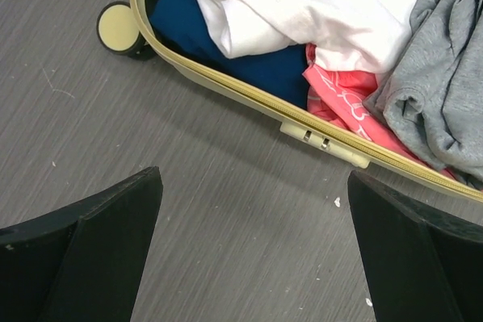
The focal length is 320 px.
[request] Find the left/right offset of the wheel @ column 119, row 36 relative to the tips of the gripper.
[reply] 0.143 m left
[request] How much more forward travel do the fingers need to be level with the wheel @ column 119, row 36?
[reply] 0.207 m
